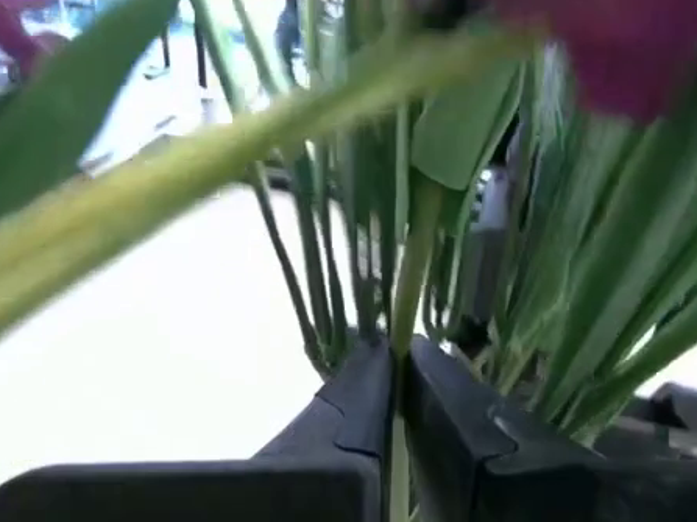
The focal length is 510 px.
The z-distance from the camera to point (362, 443) is 62 millimetres.
The distance between the lens and point (694, 443) is 184 millimetres.
Point (449, 374) lies at roughly 84 millimetres from the camera.
